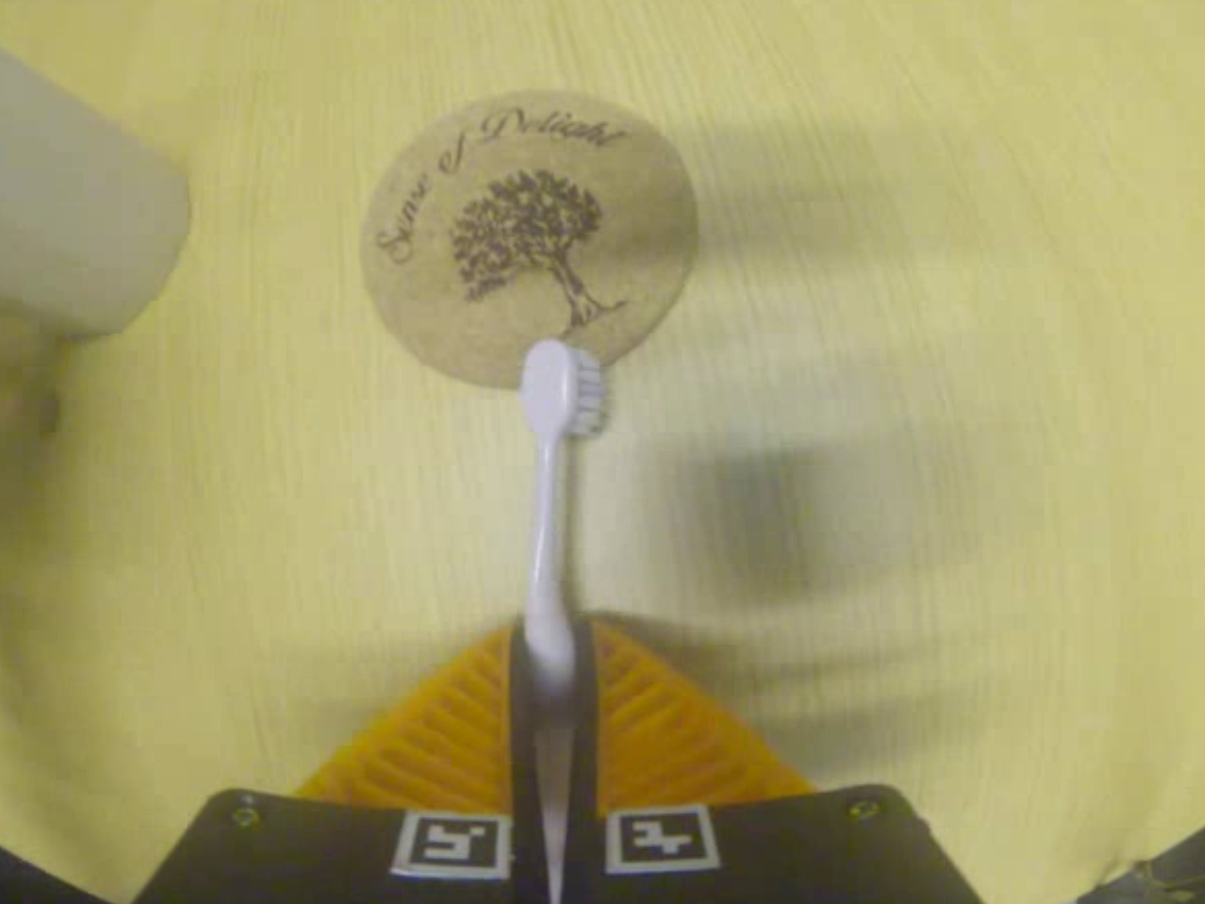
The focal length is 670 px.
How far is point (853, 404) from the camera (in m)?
0.158
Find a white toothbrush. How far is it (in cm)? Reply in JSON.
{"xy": [563, 377], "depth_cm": 15.8}
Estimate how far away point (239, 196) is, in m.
0.201
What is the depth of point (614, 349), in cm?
17.0
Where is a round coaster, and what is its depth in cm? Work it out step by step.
Location: (526, 244)
Edge pixels: (367, 278), (693, 190)
Size in the image = √((693 - 367)² + (278 - 190)²) = 338 px
True size ≈ 9.6 cm
Depth = focal length · true size / size in the image = 670 · 9.6 / 338 = 19.0 cm
